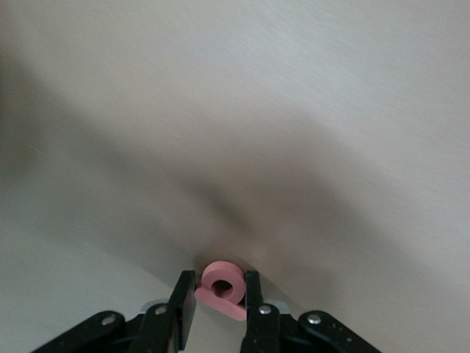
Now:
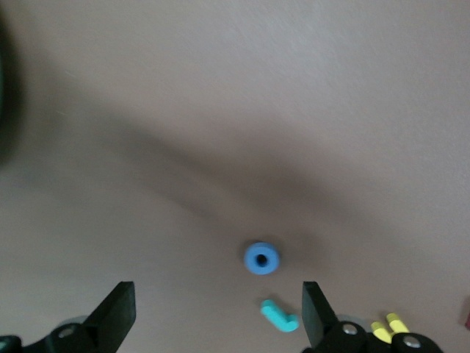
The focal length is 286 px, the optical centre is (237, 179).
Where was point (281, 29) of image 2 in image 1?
[350, 89]
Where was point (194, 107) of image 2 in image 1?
[214, 172]
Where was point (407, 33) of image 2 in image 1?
out of view
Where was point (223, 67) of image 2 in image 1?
[262, 126]
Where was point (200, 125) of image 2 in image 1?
[219, 196]
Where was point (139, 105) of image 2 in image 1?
[140, 158]
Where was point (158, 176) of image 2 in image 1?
[153, 251]
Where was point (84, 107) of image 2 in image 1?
[68, 149]
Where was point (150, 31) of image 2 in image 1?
[170, 66]
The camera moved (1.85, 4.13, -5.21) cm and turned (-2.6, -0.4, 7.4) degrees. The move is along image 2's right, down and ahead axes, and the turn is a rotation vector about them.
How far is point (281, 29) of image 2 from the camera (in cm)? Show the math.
Same point in image 1: (350, 89)
Lens distortion: small
Without the rotation = (350, 89) rotated by (2.6, 0.4, -7.4) degrees = (341, 60)
Parallax in x = 341 - 281 = 60 px
Pixels from centre = 341 - 237 = 104 px
Depth = (focal length · move right - pixels from centre · move ahead) / parallax = (286 · 1.85 - 104 · (-5.21)) / 60 = (529.1 - (-541.84)) / 60 = 1070.94 / 60 = 17.8 cm
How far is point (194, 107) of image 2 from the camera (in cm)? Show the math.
Same point in image 1: (214, 172)
Lens distortion: small
Without the rotation = (214, 172) rotated by (2.6, 0.4, -7.4) degrees = (214, 162)
Parallax in y = 162 - 107 = 55 px
Pixels from centre = 162 - 179 = -17 px
Depth = (focal length · move down - pixels from centre · move ahead) / parallax = (286 · 4.13 - (-17) · (-5.21)) / 55 = (1181.18 - 88.57) / 55 = 1092.61 / 55 = 19.9 cm
